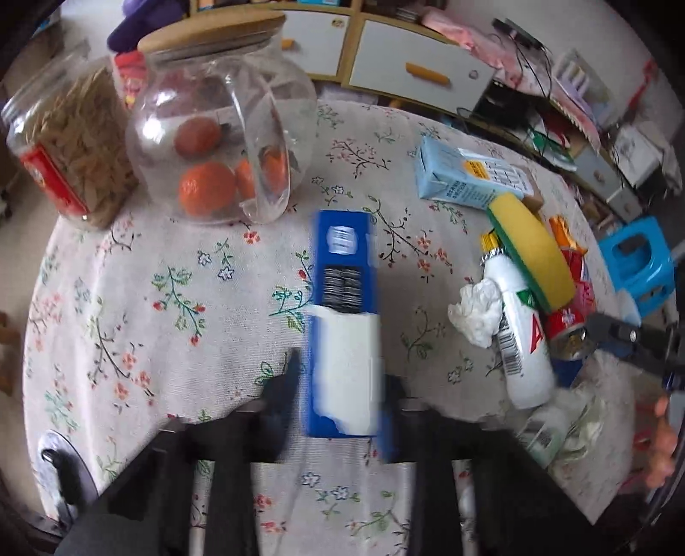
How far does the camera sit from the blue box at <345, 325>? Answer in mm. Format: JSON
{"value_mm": 92}
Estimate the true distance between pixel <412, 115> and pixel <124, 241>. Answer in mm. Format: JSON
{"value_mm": 330}
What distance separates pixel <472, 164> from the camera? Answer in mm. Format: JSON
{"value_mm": 183}
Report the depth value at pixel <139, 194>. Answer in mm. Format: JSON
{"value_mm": 160}
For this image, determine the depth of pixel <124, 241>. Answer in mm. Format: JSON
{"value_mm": 142}
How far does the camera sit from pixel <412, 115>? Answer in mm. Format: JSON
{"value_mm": 264}
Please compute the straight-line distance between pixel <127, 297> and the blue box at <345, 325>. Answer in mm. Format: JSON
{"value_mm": 142}
